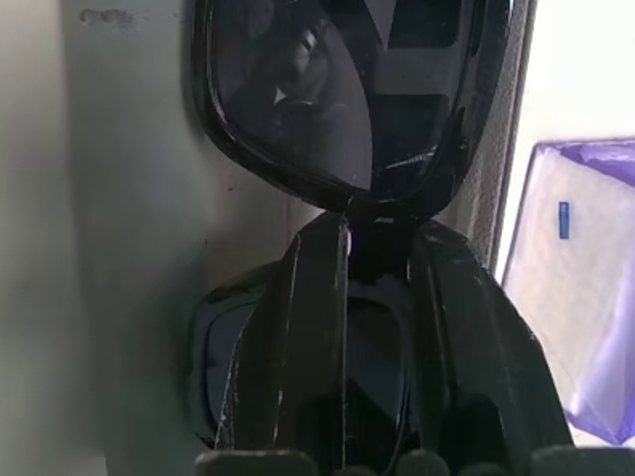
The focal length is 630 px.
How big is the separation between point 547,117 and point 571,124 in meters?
0.016

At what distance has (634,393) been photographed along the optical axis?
215 mm

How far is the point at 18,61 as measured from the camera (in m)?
0.122

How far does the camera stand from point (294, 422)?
0.076 meters

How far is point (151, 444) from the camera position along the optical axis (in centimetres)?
15.2

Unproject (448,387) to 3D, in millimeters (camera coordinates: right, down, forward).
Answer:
(16, 18, 80)

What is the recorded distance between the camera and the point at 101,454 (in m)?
0.170

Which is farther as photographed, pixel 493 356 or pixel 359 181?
pixel 359 181

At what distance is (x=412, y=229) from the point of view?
0.377 ft

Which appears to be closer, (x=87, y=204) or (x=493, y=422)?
(x=493, y=422)

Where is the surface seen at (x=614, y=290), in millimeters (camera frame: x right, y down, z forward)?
(100, 17, 213)

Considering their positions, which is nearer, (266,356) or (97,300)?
(266,356)

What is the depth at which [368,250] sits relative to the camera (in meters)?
0.118

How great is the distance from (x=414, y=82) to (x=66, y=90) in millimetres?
73

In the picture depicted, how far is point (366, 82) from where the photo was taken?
110mm

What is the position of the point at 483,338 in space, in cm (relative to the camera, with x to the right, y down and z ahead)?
(2.2, 1.3, 8.6)

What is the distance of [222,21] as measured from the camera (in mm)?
108

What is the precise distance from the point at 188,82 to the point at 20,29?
0.120 ft

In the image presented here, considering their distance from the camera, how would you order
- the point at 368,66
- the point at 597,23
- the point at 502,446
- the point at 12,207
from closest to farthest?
1. the point at 502,446
2. the point at 368,66
3. the point at 12,207
4. the point at 597,23

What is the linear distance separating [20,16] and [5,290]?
59 millimetres

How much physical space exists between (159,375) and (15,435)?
40mm

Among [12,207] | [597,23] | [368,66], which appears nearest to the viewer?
[368,66]

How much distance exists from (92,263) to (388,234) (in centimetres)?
7.0
